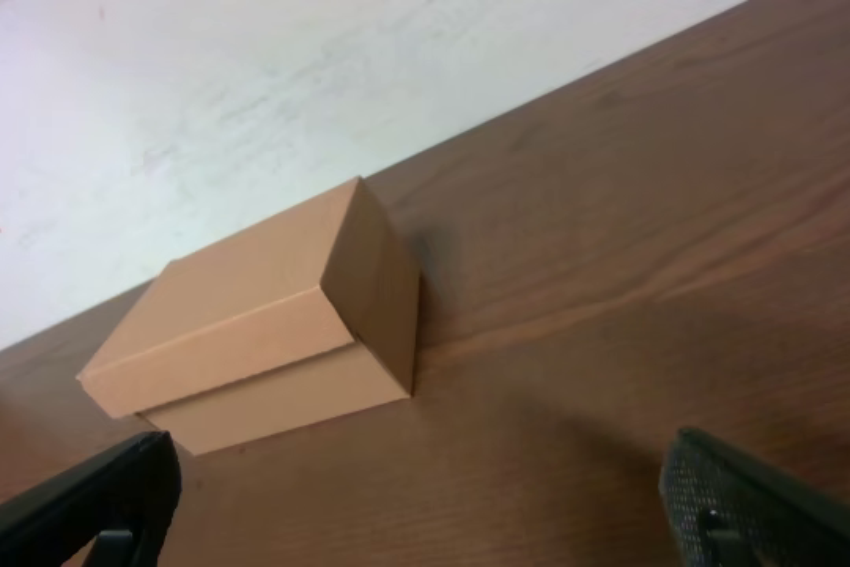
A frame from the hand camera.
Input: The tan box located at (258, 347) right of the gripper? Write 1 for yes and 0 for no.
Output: 0
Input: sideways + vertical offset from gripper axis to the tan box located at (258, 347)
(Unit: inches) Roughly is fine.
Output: 4 in left, then 3 in down
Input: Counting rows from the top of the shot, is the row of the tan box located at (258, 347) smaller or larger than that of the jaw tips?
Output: smaller
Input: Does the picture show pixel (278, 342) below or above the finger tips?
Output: above
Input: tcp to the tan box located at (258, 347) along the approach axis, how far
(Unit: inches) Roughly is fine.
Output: ~7 in
